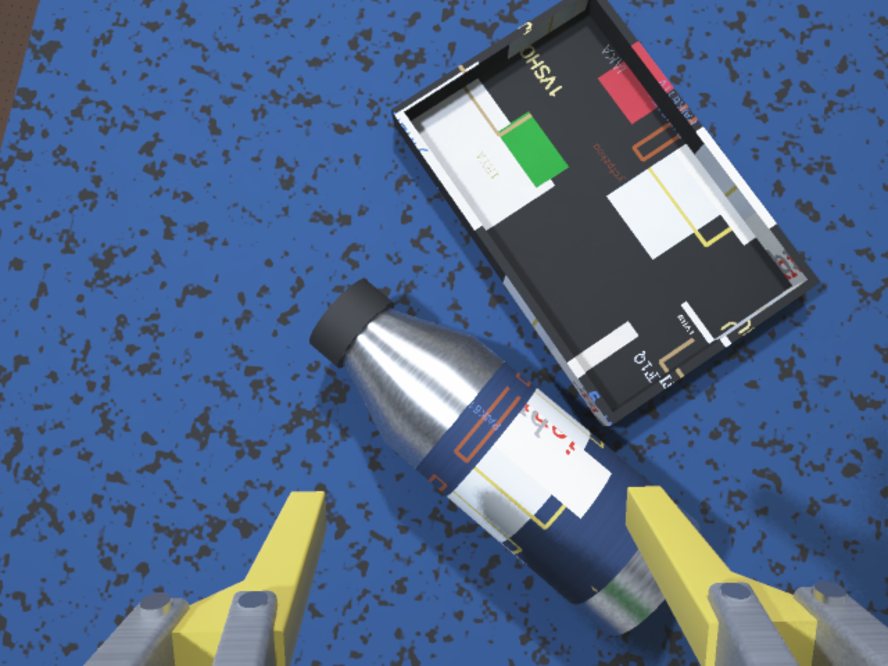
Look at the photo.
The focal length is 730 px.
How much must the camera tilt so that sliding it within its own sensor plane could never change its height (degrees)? 8°
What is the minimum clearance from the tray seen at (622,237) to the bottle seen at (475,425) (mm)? 9 millimeters
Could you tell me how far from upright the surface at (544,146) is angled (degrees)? 90°
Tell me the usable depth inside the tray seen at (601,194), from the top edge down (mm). 12 millimeters
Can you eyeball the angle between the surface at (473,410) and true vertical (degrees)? 82°
